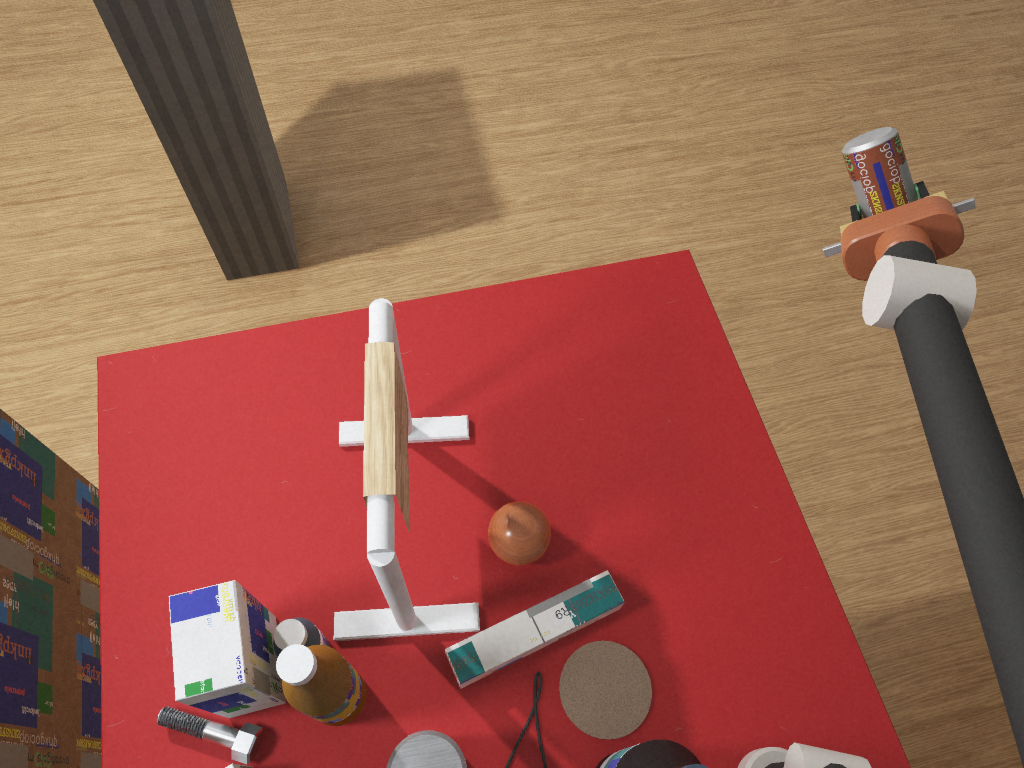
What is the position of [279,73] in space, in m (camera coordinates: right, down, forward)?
(-0.731, -0.976, 2.494)

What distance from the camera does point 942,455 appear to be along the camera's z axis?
50.4 cm

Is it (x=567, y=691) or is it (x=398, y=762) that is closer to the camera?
(x=398, y=762)

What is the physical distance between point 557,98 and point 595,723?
2.075m

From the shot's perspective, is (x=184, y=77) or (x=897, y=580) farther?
(x=897, y=580)

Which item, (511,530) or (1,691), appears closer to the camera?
(511,530)

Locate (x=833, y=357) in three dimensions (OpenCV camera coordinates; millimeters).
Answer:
(848, -70, 2093)

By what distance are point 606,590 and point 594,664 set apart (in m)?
0.081

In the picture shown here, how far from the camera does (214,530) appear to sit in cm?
92.8

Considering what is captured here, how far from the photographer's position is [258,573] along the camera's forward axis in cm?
90.7

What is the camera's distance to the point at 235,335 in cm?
105.0

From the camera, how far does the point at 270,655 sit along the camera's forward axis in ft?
2.679

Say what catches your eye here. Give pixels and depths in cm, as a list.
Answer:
- coaster (605, 690): 86.0 cm
- ball (519, 533): 86.9 cm

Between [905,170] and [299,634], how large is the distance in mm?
751

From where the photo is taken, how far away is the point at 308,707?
0.706 meters

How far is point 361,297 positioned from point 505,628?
141.6 centimetres

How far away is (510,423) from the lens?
3.305 feet

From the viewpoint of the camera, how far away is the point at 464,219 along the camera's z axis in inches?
88.82
